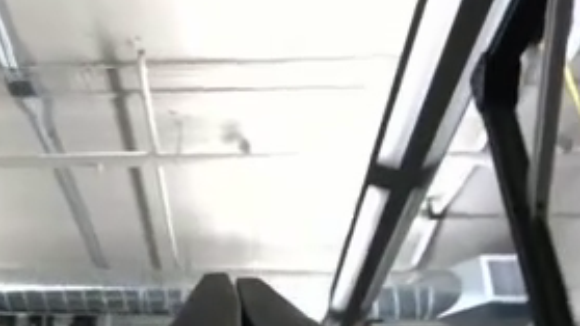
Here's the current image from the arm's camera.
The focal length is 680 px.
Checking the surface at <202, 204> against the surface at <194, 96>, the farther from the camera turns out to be the surface at <202, 204>.
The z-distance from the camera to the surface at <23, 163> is 2.8 meters.
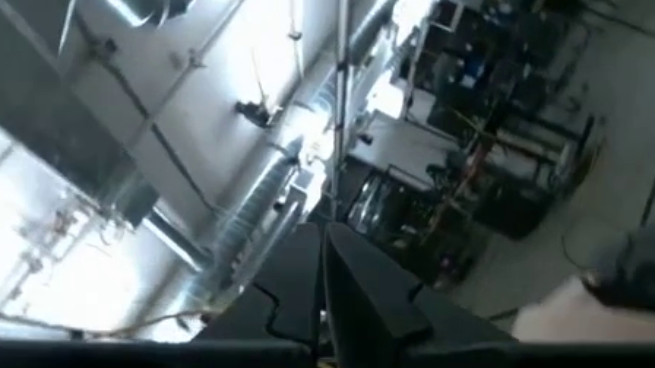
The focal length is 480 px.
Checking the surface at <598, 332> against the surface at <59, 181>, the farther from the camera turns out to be the surface at <59, 181>.
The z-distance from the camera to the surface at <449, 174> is 4.4 meters.
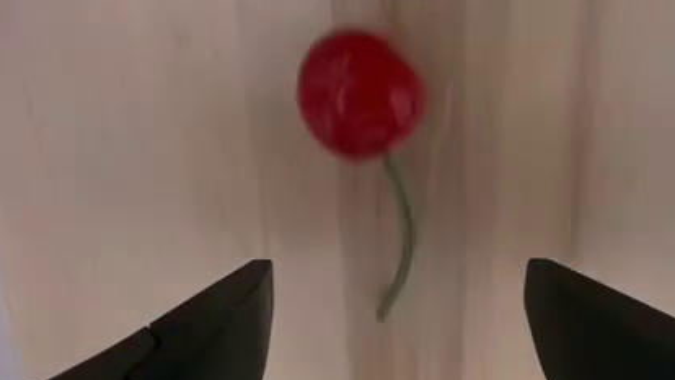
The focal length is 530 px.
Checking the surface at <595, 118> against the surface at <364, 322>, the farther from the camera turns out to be the surface at <364, 322>.
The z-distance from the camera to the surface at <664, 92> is 0.1 meters.
